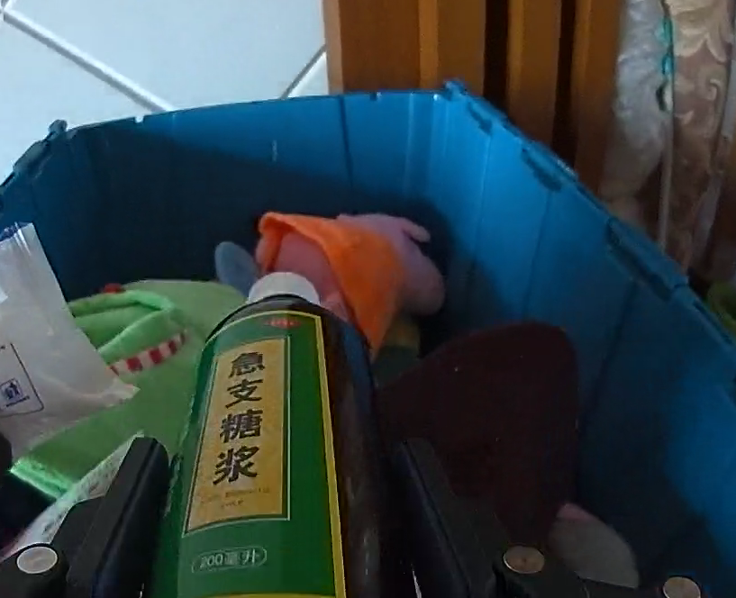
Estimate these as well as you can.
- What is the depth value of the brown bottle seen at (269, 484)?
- about 8.9 centimeters
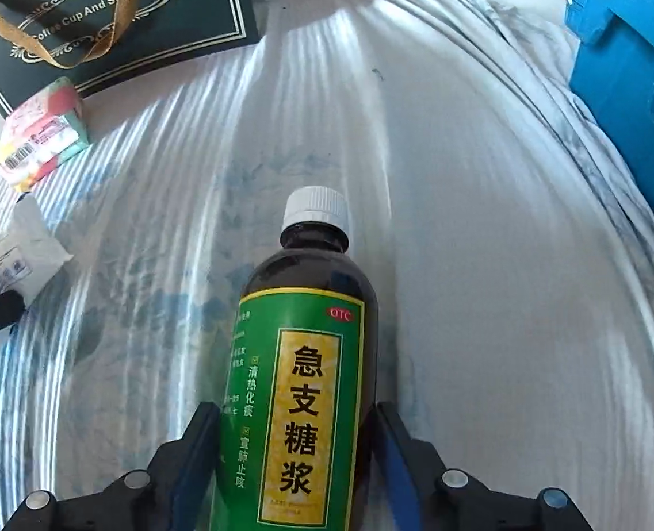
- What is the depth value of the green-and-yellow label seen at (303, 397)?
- about 9.3 centimeters
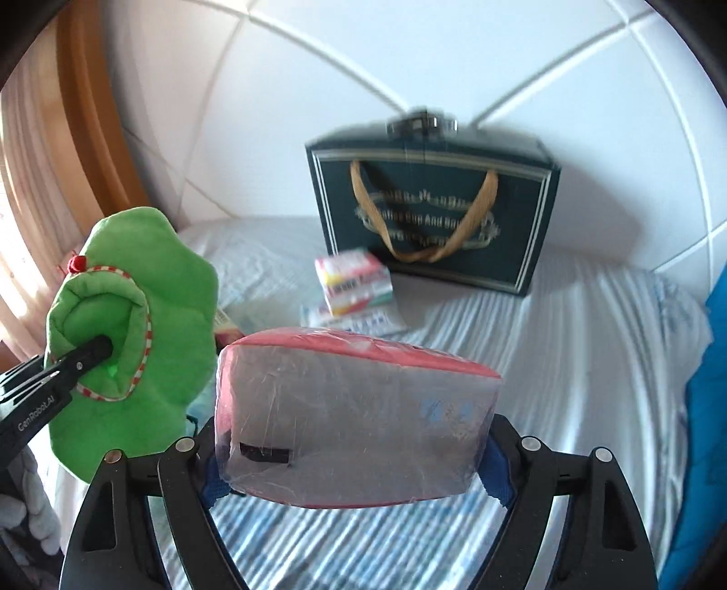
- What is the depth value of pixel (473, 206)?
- about 24.5 centimeters
